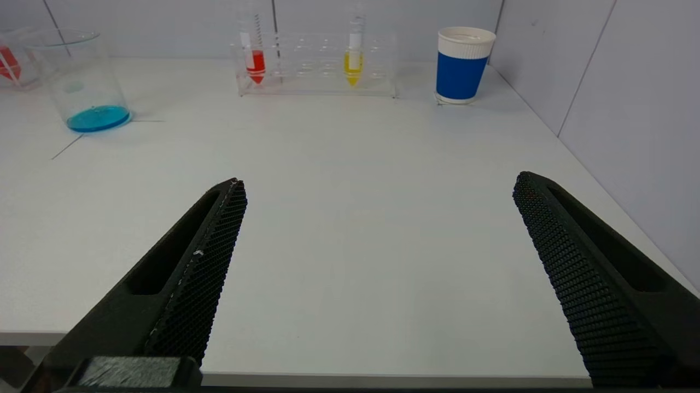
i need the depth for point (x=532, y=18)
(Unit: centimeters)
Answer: approximately 51.4 centimeters
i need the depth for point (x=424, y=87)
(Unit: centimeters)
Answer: approximately 56.5 centimeters
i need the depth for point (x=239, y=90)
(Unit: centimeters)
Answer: approximately 53.0 centimeters
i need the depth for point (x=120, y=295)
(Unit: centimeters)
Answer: approximately 7.8 centimeters
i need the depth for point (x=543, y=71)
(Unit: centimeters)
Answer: approximately 48.1 centimeters
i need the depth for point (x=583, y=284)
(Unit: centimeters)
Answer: approximately 8.6 centimeters
